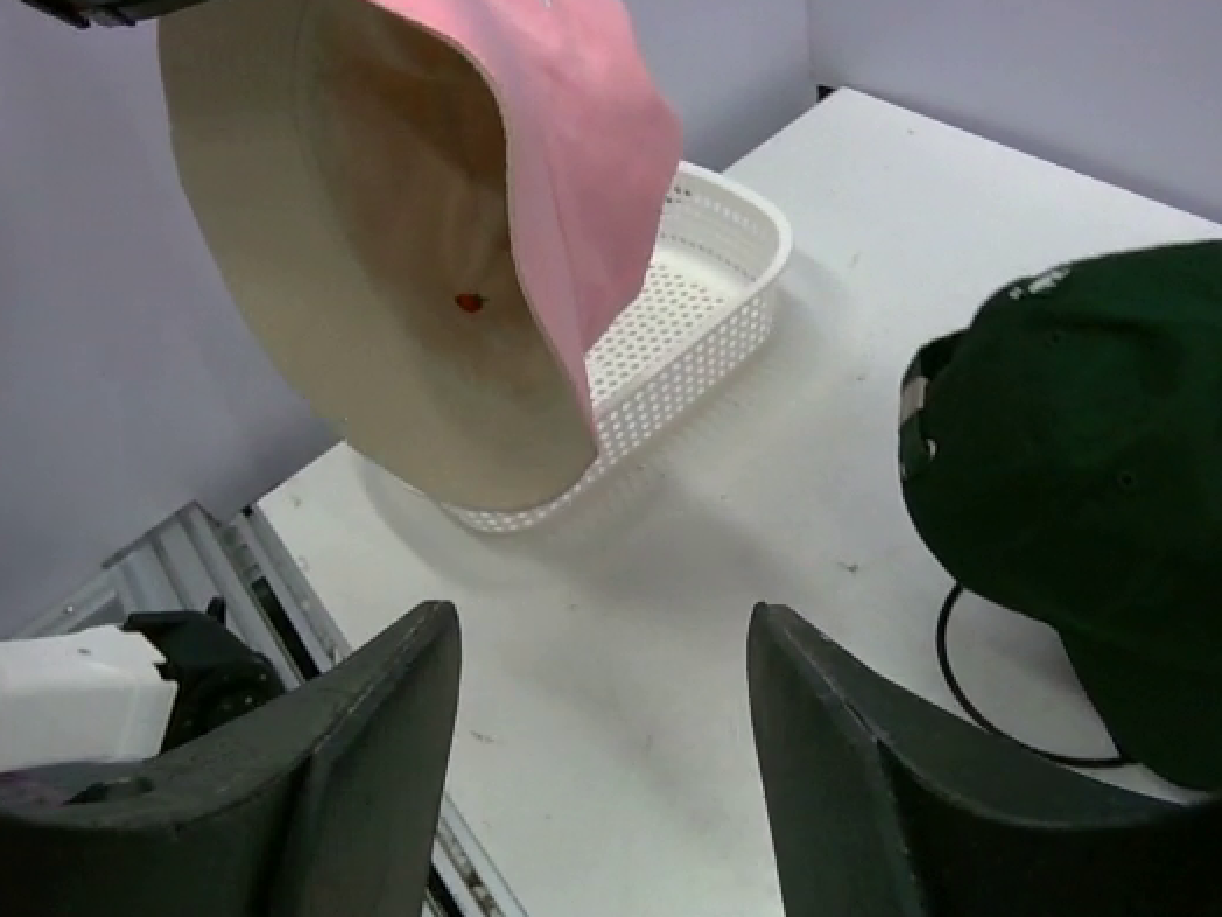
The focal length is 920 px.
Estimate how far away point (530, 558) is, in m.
0.665
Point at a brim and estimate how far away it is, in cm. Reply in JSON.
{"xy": [1211, 731], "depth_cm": 40.2}
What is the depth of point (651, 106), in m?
0.400
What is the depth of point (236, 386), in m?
0.759
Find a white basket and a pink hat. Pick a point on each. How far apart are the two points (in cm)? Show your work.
White basket: at (647, 388), depth ~ 63.4 cm
Pink hat: at (430, 136), depth ~ 43.9 cm
Offset across the image ~ 15.1 cm
Depth offset = 63.4 - 43.9 = 19.5 cm
Total distance = sqrt(offset across the image**2 + depth offset**2) = sqrt(15.1**2 + 19.5**2) = 24.7 cm
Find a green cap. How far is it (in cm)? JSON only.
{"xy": [1129, 444], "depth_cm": 32.6}
